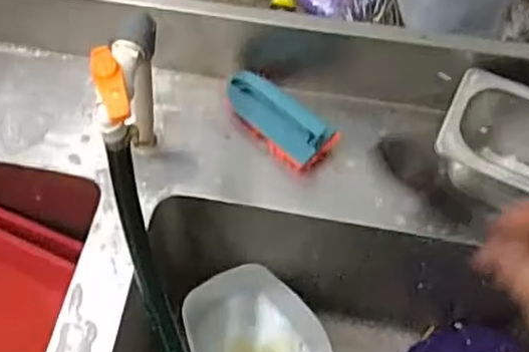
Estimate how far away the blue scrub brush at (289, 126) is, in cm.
73.0
